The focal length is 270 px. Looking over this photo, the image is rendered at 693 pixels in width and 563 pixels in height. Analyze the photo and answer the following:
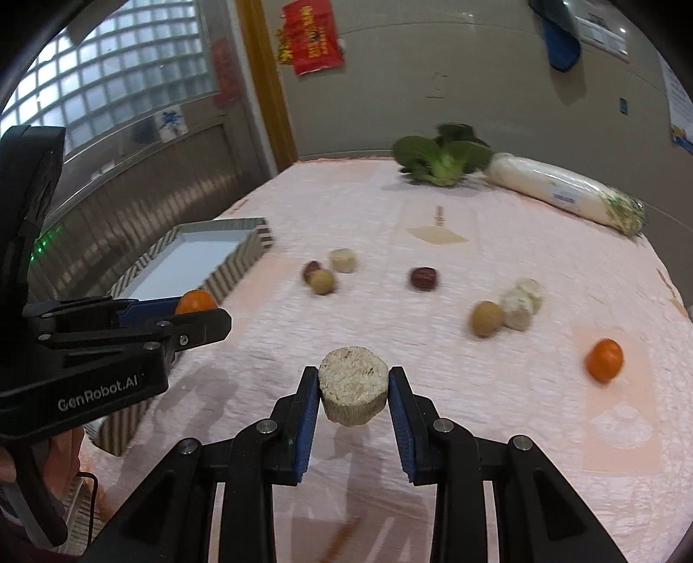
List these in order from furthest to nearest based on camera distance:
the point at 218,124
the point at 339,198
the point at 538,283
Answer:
1. the point at 218,124
2. the point at 339,198
3. the point at 538,283

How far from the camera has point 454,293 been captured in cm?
23.0

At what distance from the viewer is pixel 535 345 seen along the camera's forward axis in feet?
0.57

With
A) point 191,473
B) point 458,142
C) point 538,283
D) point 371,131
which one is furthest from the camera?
point 371,131

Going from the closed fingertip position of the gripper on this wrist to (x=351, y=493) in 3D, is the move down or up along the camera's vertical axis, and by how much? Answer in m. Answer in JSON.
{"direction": "down", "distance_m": 0.074}

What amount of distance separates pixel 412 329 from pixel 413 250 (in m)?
0.11

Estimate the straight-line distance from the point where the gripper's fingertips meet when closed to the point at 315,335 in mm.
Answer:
98

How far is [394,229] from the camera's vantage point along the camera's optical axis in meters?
0.32

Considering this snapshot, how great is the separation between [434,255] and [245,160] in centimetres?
67.3

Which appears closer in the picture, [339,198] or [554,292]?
[554,292]

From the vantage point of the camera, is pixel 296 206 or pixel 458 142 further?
pixel 296 206

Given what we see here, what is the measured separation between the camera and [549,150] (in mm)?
463

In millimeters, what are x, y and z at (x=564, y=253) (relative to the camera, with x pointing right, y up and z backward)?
(267, 67, -245)

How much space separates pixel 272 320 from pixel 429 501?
197 millimetres

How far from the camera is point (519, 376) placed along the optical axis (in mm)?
161

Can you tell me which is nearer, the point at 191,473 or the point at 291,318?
the point at 191,473

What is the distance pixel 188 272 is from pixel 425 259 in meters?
0.32

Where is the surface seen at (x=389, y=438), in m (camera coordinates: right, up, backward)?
(0.026, -0.082, -0.152)

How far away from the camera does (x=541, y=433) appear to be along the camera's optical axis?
0.420 feet

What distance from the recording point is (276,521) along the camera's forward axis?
12.0cm

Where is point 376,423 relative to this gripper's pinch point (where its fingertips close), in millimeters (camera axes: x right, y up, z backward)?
(17, -39, -32)

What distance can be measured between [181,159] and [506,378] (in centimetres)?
72.6

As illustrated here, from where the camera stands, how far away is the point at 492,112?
47.5 cm

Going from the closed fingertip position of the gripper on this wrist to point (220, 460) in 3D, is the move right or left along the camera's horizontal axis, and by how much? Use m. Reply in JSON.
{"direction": "left", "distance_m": 0.040}

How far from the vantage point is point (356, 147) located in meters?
0.71

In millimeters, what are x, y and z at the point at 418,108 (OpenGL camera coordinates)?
(189, 538, -555)

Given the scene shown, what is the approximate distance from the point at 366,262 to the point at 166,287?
0.28 meters
